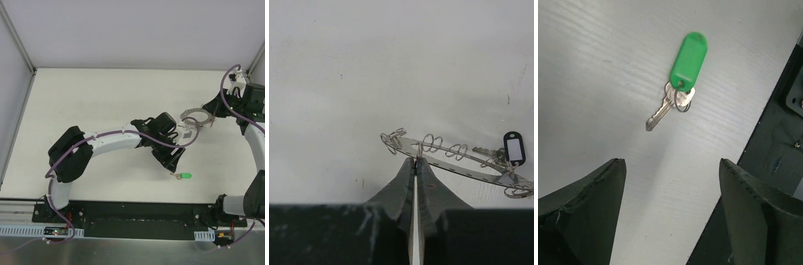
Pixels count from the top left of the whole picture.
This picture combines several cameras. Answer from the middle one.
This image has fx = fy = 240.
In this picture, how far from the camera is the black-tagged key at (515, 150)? 11.7 inches
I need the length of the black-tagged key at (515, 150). 1.7 inches
